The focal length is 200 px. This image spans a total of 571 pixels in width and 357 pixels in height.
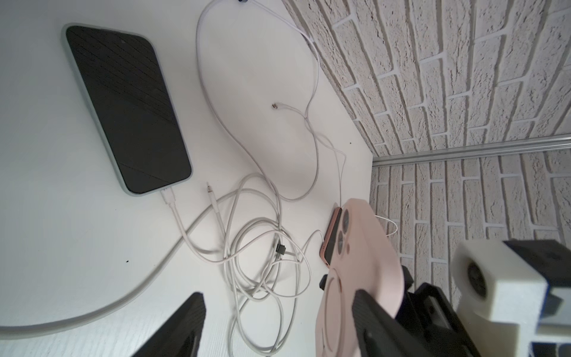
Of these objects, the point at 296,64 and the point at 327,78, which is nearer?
the point at 296,64

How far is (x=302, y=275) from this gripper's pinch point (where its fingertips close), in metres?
0.37

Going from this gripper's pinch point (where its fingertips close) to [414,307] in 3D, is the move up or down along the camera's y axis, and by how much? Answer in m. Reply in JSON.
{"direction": "down", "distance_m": 0.048}

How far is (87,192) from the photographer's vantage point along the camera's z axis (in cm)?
18.5

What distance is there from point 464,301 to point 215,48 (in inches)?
14.71

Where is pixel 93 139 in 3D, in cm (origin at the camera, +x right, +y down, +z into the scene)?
(-17.7, -4.0, 19.0)

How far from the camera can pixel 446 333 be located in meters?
0.15

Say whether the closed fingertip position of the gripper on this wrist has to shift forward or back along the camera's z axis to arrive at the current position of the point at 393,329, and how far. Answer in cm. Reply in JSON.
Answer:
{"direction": "back", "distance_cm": 2.3}

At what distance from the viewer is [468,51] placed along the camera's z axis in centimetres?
41.8

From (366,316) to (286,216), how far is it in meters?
0.31

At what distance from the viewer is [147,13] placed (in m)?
0.23

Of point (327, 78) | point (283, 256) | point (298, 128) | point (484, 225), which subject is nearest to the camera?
point (283, 256)

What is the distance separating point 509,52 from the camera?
40.5 centimetres

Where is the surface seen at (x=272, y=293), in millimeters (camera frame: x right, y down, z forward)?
(-16, 180, 352)

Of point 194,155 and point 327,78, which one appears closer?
point 194,155

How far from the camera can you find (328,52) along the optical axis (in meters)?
0.49

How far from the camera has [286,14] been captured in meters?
0.42

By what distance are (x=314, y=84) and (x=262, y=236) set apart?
1.201 feet

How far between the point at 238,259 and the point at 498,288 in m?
0.28

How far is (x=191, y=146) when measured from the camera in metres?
0.26

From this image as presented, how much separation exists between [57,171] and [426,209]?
34.70 inches

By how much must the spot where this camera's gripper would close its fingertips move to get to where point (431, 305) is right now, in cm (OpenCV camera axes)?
(12.8, 4.6, 7.6)

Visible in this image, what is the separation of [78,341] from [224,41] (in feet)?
1.20

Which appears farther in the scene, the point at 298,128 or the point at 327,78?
the point at 327,78

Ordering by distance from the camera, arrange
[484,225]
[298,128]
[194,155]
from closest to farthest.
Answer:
[194,155] < [298,128] < [484,225]

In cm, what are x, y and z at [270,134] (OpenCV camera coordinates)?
(-2.0, -8.6, 37.0)

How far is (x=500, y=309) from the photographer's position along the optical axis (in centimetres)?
10.5
